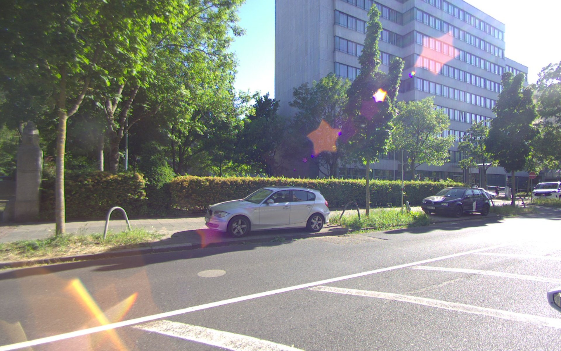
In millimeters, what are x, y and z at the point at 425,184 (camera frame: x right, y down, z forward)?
(10259, 468, 20671)

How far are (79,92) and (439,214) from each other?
15539mm

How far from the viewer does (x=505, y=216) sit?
14.3m

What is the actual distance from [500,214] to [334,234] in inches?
456

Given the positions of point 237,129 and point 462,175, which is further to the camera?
point 462,175

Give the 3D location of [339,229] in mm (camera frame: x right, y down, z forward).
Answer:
(1959, 1715, 9855)

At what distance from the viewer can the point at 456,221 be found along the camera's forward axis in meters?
12.7

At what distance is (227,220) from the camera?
8.11 metres

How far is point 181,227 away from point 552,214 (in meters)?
18.0

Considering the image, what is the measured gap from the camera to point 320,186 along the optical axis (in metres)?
15.7

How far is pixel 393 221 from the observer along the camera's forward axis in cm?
1140

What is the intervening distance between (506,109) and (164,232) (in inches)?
831

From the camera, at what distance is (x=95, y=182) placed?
34.6 ft

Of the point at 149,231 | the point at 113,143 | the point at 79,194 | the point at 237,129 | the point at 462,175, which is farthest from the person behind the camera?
the point at 462,175

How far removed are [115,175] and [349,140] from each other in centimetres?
921

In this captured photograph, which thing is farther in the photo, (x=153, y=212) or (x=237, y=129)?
(x=237, y=129)

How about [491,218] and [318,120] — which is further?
[318,120]

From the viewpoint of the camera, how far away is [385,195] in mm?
18596

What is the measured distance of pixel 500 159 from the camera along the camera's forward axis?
18.4m

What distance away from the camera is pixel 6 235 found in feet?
26.4

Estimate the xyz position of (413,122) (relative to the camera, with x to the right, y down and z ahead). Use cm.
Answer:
(1339, -542, 2934)

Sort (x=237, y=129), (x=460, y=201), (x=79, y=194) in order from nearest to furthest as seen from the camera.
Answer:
1. (x=79, y=194)
2. (x=460, y=201)
3. (x=237, y=129)

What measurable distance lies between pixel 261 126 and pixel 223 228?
1274 inches
